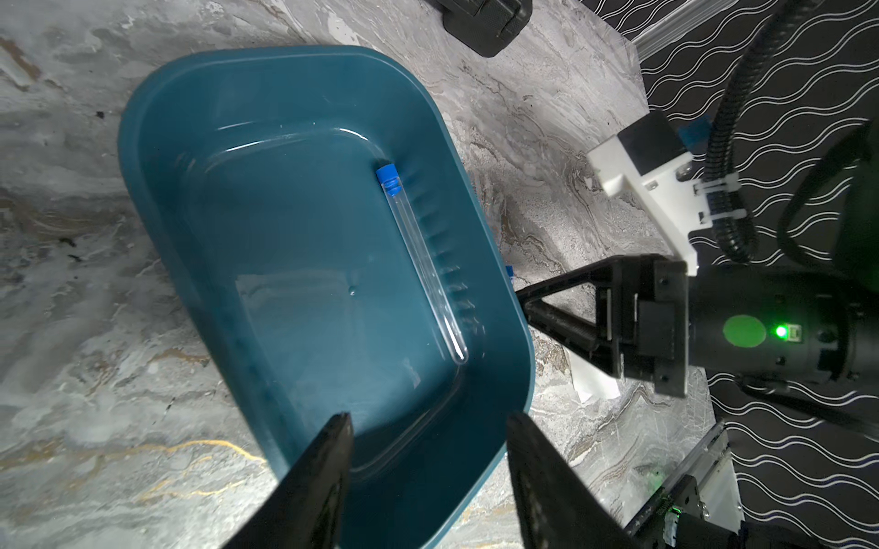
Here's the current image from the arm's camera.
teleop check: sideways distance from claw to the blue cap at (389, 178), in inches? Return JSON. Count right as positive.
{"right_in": -1.3}
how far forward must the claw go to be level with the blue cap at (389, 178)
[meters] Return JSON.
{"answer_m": 0.177}
